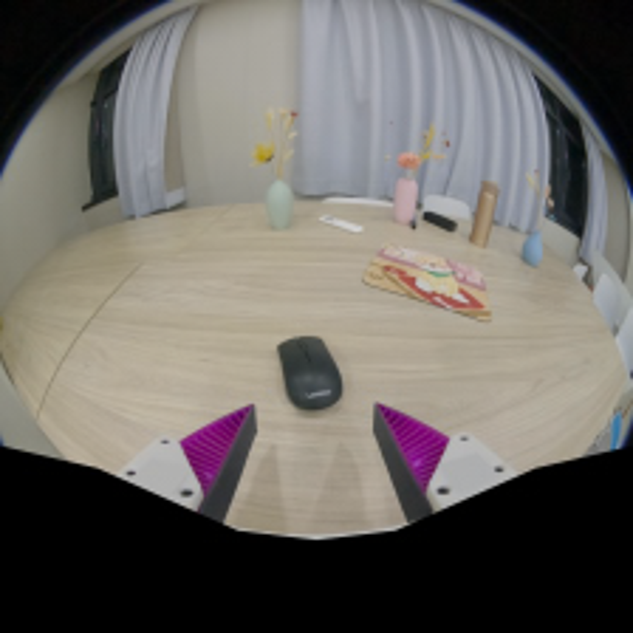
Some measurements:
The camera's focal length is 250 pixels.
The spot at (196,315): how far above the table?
0.0 inches
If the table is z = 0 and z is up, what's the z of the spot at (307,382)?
1.2 inches
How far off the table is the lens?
9.3 inches
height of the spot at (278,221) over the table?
1.1 inches
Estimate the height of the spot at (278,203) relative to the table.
3.1 inches
